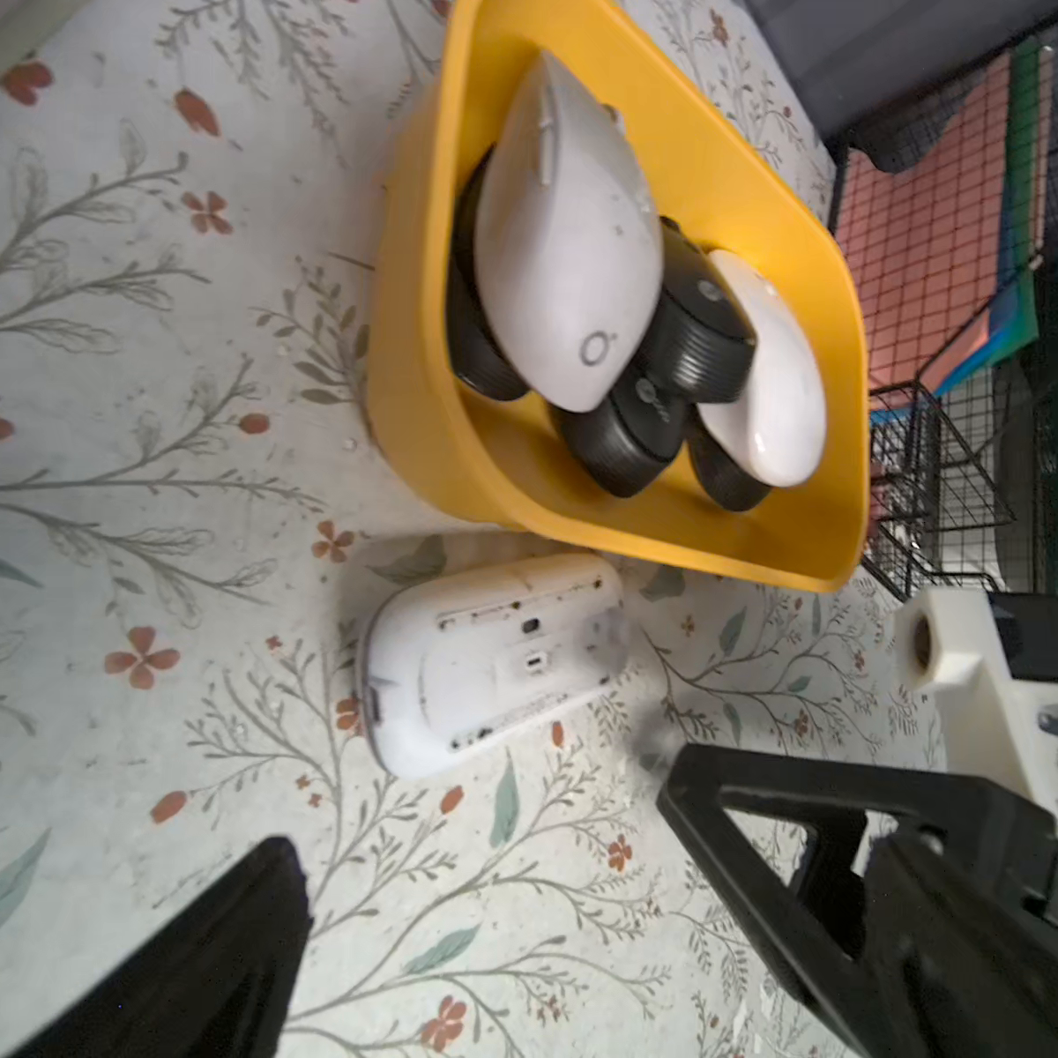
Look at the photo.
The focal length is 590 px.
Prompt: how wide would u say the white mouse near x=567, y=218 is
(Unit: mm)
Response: Something like 60 mm.

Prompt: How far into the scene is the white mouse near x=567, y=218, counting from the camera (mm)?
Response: Around 170 mm.

